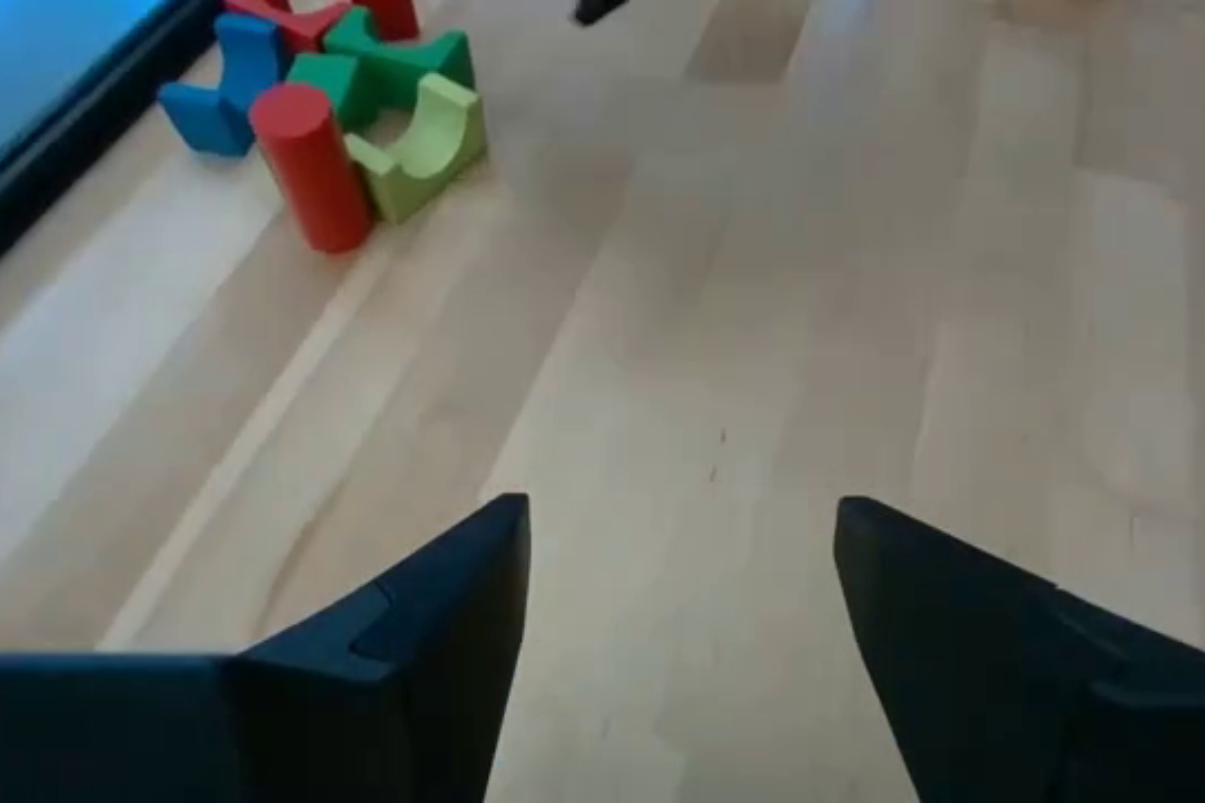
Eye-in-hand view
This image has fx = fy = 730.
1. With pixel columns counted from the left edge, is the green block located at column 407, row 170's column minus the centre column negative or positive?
negative
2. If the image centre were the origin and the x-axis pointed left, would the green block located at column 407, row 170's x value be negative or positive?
positive
